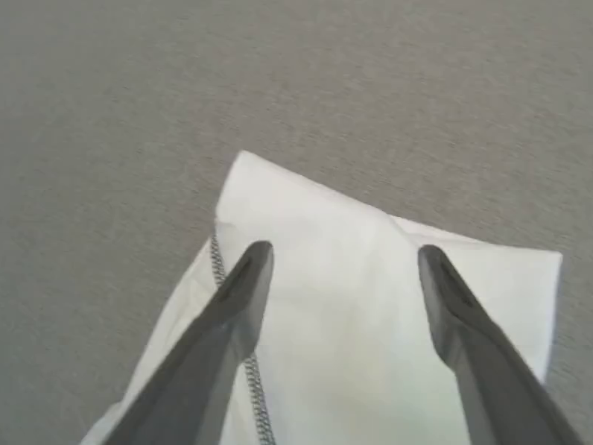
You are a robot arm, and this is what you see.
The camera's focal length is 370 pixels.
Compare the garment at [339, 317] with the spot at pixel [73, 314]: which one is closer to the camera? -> garment at [339, 317]
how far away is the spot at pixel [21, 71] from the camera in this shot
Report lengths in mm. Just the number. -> 360
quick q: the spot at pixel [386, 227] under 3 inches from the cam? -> no
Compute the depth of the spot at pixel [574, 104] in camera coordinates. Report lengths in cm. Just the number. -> 20.8
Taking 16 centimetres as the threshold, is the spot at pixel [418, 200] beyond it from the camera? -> yes
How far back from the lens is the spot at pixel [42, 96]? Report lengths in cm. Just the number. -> 33.6
